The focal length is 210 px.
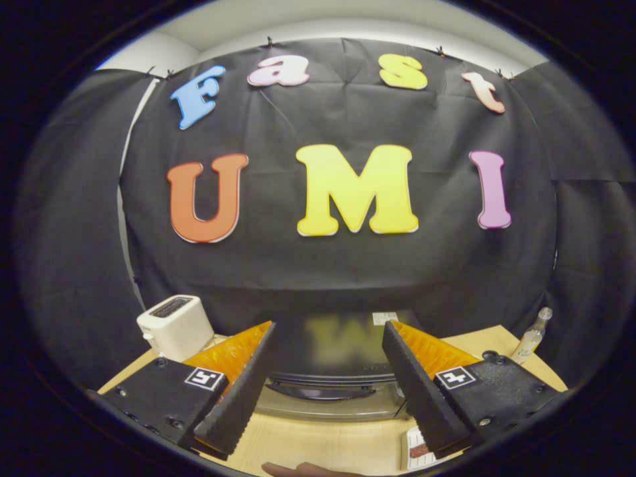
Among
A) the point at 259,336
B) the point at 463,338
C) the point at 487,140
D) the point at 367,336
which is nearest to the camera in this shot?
the point at 259,336

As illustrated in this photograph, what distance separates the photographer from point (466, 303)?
1.887ft

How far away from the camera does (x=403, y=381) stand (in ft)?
0.27

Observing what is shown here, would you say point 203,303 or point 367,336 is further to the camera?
point 203,303

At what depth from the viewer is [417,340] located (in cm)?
10.4

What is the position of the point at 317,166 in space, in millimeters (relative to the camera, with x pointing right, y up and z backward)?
(-5, 235, -578)

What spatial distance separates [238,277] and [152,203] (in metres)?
0.46

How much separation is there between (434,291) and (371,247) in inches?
10.60

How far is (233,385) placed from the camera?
0.211ft

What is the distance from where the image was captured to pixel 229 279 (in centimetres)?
60.5

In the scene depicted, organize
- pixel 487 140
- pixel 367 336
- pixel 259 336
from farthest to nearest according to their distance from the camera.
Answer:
pixel 487 140 → pixel 367 336 → pixel 259 336

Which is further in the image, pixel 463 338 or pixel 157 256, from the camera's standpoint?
pixel 157 256

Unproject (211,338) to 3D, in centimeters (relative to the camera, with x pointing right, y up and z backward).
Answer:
(-33.5, -35.1, -52.8)

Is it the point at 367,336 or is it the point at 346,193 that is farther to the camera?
the point at 346,193

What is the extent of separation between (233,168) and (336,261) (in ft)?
1.44

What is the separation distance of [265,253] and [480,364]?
0.58 meters

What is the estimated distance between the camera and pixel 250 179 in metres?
0.58

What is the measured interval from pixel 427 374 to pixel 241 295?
0.62m

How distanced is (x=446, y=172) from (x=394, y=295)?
18.50 inches

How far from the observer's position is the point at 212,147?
1.878 ft

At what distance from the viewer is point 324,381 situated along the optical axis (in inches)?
8.23

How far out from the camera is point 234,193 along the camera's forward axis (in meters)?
0.58

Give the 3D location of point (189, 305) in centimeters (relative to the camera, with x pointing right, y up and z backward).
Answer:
(-35.4, -20.4, -47.8)
